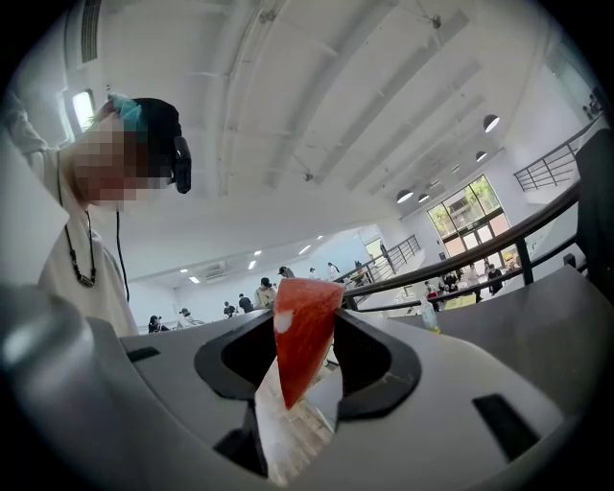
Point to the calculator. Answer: I don't see a calculator.
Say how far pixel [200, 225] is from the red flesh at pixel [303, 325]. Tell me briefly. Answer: Close to 2.98 metres.
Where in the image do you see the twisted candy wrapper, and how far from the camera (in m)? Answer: I'd need a view that shows the twisted candy wrapper, and this one doesn't.
